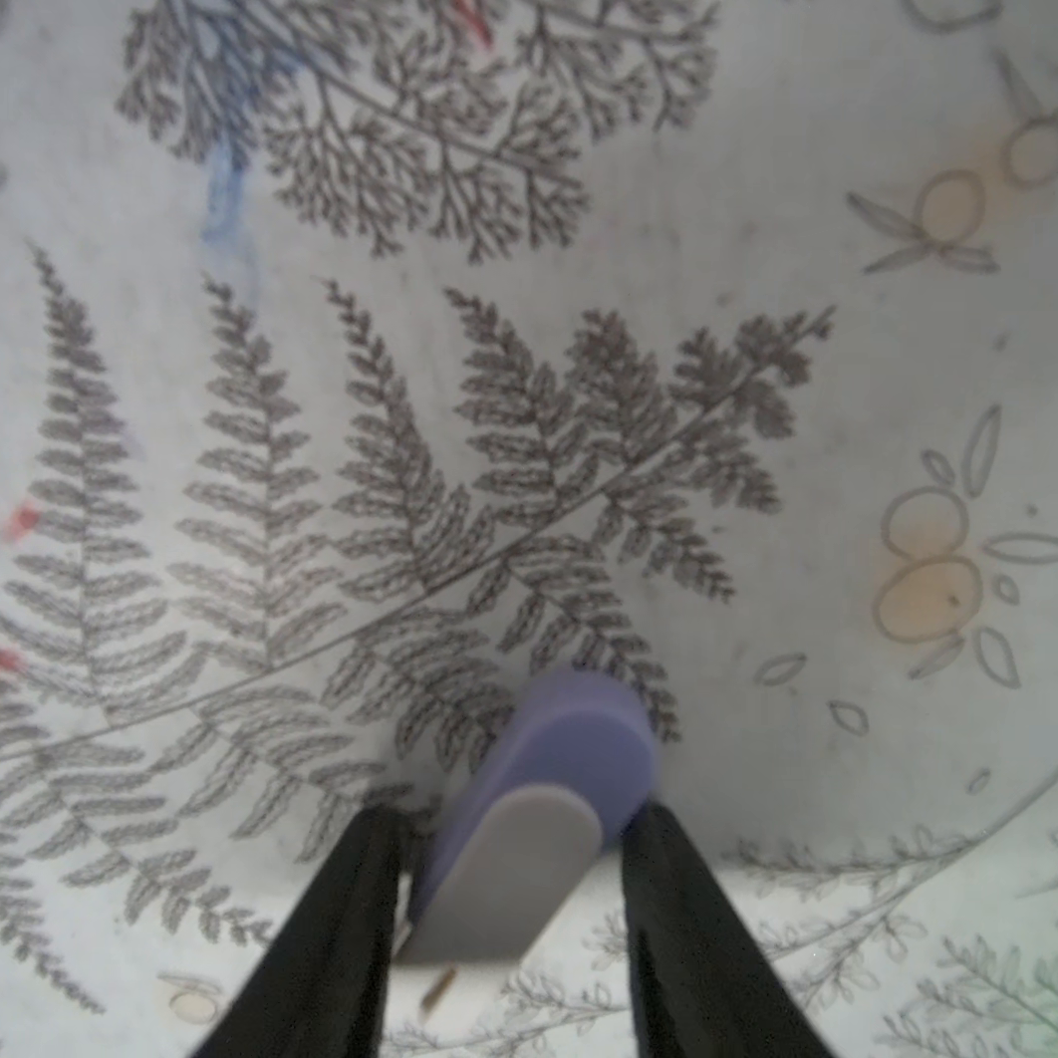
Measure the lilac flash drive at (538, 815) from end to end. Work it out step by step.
Real size ~ 4.8 cm
Edge pixels: (437, 962), (628, 686)
Size in the image = sqrt((628 - 437)**2 + (962 - 686)**2) = 336 px
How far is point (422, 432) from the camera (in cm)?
7.7
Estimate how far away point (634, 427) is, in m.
0.077
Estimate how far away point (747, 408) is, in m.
0.076
